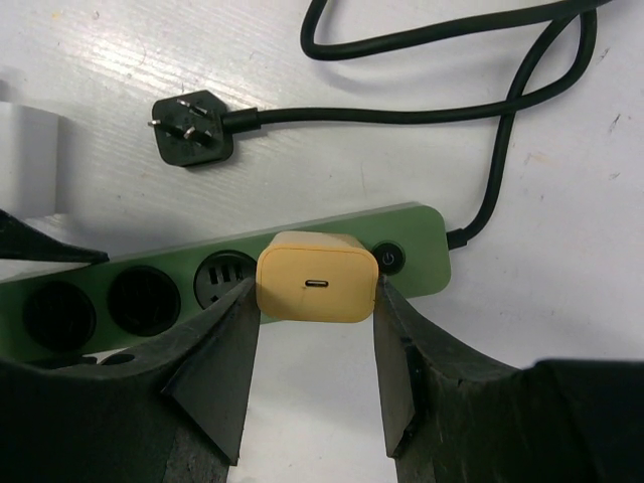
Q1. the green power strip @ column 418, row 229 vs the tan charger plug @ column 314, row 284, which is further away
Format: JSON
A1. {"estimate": "green power strip"}

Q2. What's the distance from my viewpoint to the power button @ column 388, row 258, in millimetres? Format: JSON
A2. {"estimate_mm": 197}

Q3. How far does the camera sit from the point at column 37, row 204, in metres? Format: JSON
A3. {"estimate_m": 0.204}

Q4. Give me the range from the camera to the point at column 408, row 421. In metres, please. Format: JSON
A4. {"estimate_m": 0.080}

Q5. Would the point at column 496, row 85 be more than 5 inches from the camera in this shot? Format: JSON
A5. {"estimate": true}

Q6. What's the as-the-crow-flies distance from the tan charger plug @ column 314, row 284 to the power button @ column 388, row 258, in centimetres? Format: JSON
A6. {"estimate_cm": 6.8}

